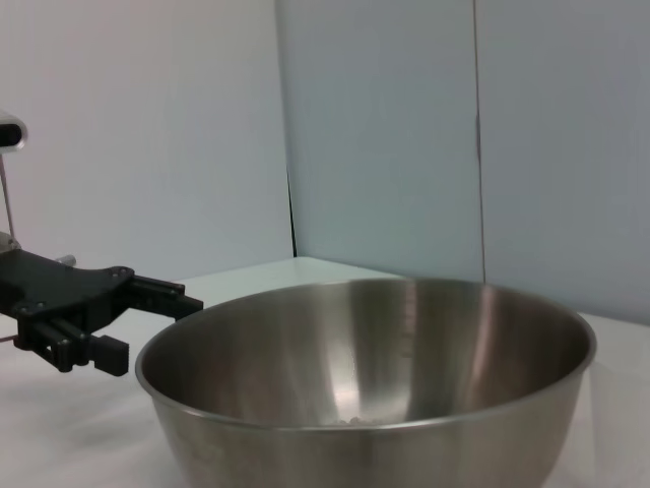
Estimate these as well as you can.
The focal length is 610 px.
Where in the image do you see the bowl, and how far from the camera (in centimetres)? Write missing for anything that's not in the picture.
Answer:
(366, 347), 43 cm
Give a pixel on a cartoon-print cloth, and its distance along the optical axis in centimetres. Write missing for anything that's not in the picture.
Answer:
missing
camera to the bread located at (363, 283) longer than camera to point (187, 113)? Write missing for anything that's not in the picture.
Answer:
missing
